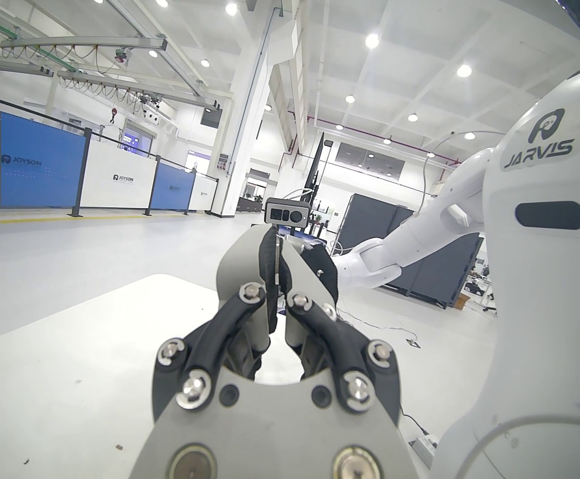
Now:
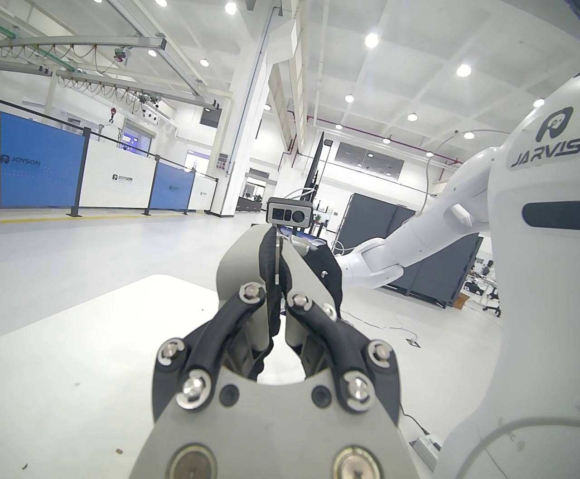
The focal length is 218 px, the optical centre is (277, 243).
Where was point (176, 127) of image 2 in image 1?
[176, 128]
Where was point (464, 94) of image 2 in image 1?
[464, 94]
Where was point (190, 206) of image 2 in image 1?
[191, 206]
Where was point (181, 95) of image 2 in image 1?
[182, 95]
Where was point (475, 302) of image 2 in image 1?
[475, 303]
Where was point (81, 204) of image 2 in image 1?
[82, 204]
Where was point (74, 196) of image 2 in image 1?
[75, 196]
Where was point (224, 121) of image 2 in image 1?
[225, 121]
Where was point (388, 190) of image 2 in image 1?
[388, 190]
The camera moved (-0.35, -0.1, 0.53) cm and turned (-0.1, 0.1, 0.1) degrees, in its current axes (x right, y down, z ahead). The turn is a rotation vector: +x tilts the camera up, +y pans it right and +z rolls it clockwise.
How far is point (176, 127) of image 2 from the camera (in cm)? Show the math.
Match in image 1: (176, 128)
Lens distortion: small
Without the rotation = (176, 128) rotated by (0.1, -0.1, -0.1) degrees = (175, 128)
Parallax in x = 175 − 176 = -1 px, too small to triangulate
Estimated depth ≈ 604.0 cm
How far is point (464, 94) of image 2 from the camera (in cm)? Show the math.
Match in image 1: (464, 94)
Lens distortion: too large to triangulate
Estimated depth ≈ 447.0 cm
